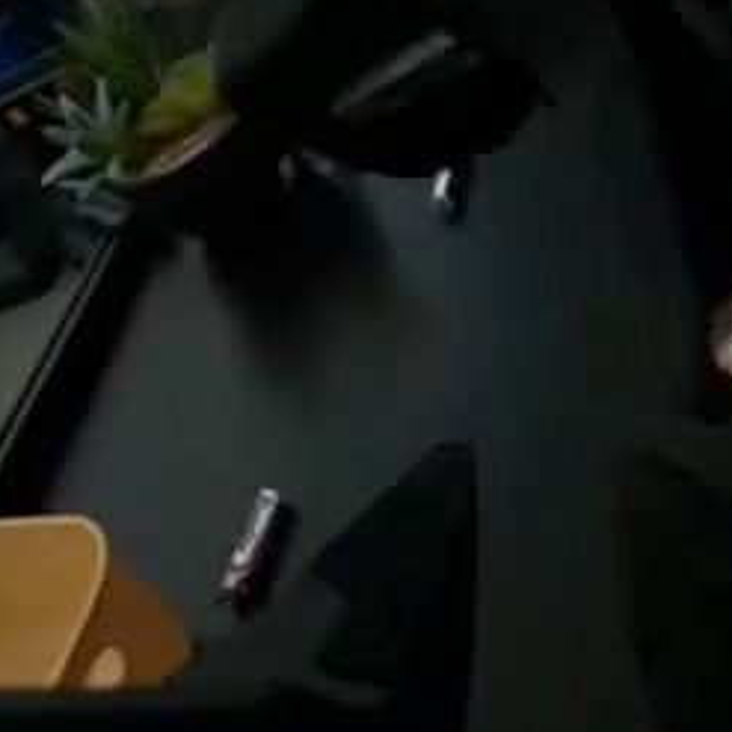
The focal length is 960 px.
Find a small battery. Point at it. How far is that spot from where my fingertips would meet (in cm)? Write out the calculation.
Where the fingertips would meet: pixel (540, 484), depth ~ 11.0 cm
Small battery: pixel (244, 576), depth ~ 32.4 cm
Ahead = object depth - fingertip depth = 32.4 - 11.0 = 21.4 cm
Right of the fingertips ~ -8.0 cm
Down from the fingertips ~ 6.9 cm
Distance = sqrt(ahead**2 + right**2 + down**2) = sqrt(21.4**2 + (-8.0)**2 + 6.9**2) = 23.9 cm
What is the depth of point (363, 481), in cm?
34.0
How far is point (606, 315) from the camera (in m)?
0.338
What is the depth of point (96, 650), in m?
0.267
